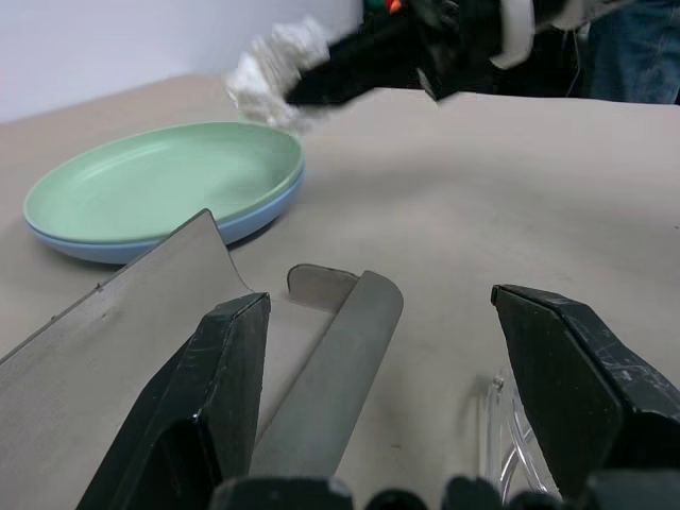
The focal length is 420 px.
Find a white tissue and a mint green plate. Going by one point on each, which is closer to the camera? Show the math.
White tissue: at (268, 71), depth ≈ 21.5 cm
Mint green plate: at (133, 188), depth ≈ 33.0 cm
Comparison: 21.5 < 33.0
Closer: white tissue
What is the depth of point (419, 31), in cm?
18.2
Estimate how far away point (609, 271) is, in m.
0.22
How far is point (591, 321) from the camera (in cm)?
7.3
